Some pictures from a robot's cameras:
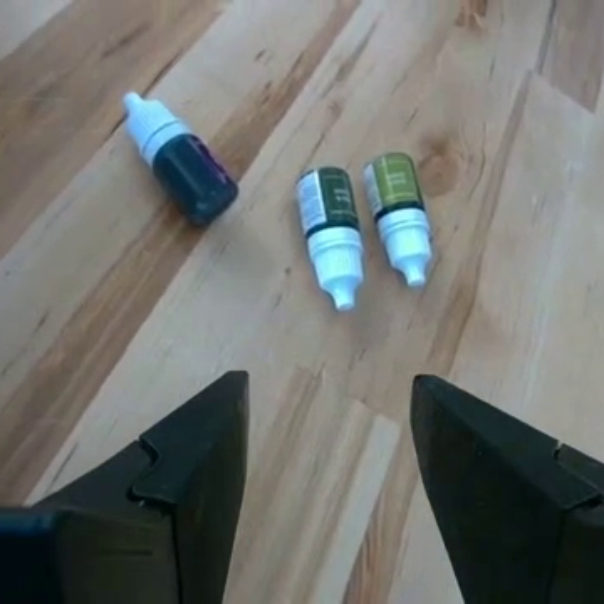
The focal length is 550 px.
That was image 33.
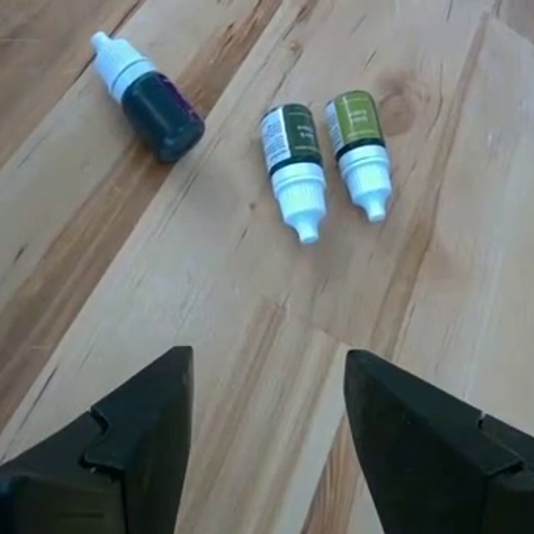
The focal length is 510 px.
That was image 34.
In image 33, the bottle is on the left.
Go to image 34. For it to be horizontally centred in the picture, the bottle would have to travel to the right.
